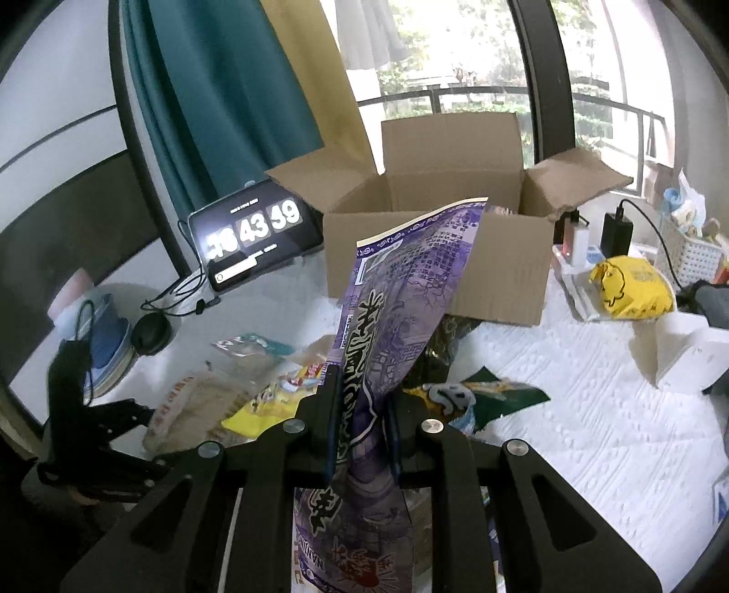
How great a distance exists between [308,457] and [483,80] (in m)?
1.962

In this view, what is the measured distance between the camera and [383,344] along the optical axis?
0.097 metres

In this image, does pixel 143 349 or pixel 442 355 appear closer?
pixel 442 355

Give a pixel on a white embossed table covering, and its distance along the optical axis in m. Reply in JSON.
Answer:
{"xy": [592, 388], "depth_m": 0.192}

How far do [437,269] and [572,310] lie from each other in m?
0.305

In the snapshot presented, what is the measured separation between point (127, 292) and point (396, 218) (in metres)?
0.599

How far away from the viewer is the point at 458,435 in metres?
0.071

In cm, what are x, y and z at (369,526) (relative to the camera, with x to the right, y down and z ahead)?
(0.3, 8.5, 7.9)

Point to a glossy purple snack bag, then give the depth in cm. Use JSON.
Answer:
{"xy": [401, 292], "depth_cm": 9.6}

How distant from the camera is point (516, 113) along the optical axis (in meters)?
0.356

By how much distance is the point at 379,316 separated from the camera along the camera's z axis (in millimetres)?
97

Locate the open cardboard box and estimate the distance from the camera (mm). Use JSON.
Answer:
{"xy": [507, 266], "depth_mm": 250}

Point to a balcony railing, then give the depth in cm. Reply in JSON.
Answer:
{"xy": [486, 90], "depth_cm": 125.2}

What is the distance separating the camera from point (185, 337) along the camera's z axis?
1.297 feet

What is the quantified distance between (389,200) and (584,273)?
0.367m

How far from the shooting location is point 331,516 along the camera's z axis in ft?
0.266

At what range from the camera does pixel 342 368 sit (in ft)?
0.327

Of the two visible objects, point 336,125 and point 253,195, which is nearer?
point 336,125

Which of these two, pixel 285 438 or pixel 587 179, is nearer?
pixel 285 438

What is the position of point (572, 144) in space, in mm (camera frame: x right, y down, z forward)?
(350, -251, 311)

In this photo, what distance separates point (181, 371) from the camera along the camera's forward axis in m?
0.329
